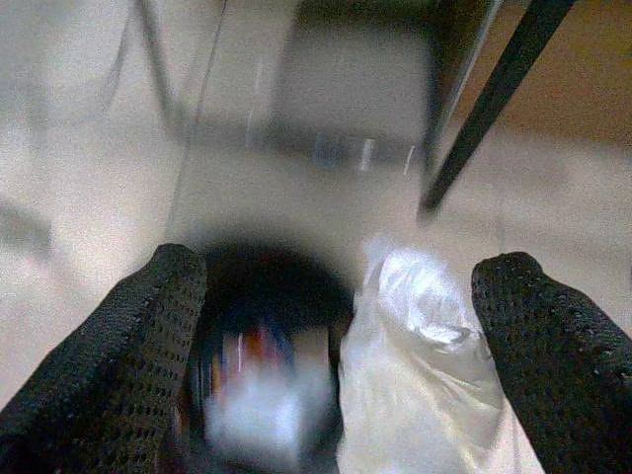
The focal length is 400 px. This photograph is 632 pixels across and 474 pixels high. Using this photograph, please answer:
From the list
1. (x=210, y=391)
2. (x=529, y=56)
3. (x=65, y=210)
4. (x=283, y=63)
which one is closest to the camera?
(x=529, y=56)

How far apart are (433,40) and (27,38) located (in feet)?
2.842

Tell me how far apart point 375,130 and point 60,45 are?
687 millimetres

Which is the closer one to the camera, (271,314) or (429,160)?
(271,314)

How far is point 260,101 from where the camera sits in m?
0.801

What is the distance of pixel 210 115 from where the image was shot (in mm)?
785

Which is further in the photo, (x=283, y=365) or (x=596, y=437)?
(x=283, y=365)

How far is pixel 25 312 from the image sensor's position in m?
0.645

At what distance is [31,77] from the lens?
0.813m

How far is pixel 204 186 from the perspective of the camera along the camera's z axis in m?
0.731

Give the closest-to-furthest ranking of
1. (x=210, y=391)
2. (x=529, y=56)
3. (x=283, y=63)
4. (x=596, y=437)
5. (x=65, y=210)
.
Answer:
(x=596, y=437)
(x=529, y=56)
(x=210, y=391)
(x=65, y=210)
(x=283, y=63)

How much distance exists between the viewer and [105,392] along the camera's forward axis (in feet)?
0.191

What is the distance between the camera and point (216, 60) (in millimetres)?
831

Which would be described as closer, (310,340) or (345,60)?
(310,340)

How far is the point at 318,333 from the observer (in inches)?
24.43

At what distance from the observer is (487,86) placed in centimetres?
42.9

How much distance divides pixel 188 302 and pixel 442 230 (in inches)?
26.17

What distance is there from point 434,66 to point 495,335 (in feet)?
2.821

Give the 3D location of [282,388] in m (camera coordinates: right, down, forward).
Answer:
(-0.041, 0.205, 0.526)

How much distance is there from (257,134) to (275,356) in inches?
16.38

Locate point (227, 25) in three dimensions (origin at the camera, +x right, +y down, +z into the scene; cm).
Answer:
(-18.9, -45.4, 86.5)

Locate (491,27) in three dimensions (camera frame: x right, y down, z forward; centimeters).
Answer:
(20.7, -24.2, 46.3)

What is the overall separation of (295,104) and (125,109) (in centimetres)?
33.6
